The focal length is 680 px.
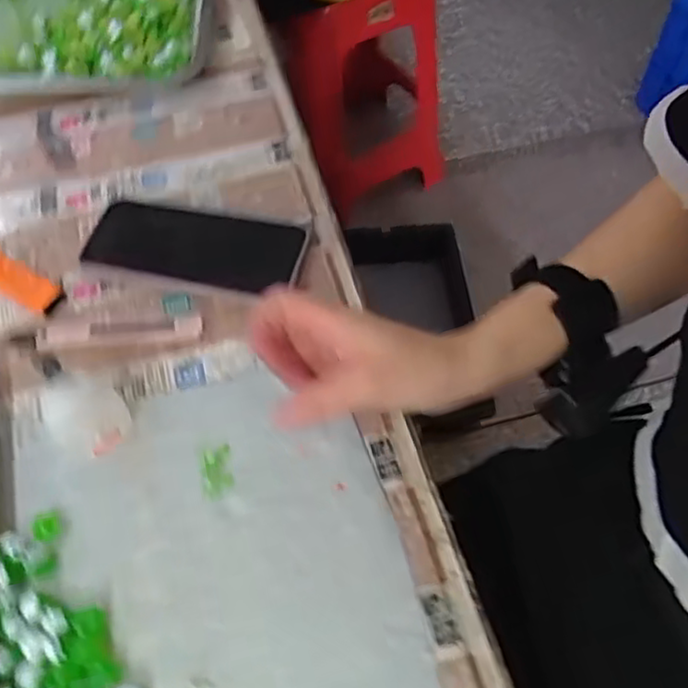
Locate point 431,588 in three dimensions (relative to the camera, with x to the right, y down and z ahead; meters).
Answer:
(0.047, 0.133, 0.370)

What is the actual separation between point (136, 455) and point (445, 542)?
0.20 metres

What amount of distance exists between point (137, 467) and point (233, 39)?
0.44m

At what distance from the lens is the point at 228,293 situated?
475 millimetres

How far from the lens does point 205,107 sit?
60.5cm

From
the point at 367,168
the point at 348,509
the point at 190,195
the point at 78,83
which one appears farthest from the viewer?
the point at 367,168

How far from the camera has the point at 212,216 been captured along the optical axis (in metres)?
0.52

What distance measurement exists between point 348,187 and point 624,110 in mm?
915

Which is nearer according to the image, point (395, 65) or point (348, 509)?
point (348, 509)

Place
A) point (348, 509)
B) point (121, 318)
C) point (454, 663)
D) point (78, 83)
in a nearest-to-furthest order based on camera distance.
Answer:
point (454, 663) < point (348, 509) < point (121, 318) < point (78, 83)

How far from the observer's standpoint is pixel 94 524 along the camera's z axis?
0.40 m

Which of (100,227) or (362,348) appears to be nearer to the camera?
(362,348)

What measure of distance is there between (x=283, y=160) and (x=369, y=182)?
1.04 m

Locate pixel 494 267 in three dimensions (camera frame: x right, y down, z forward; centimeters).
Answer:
(38.2, -19.3, 172.4)

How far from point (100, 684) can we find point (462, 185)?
1558 millimetres

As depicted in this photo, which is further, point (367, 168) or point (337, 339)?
point (367, 168)

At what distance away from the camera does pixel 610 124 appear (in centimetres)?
188.2

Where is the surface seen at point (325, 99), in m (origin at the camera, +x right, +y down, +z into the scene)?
(-0.039, -0.499, 1.388)

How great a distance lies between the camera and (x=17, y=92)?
1.968ft

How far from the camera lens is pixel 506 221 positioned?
176.5cm

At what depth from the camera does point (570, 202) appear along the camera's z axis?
5.969 feet

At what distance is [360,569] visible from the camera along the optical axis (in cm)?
37.9

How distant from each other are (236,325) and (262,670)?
21.7cm
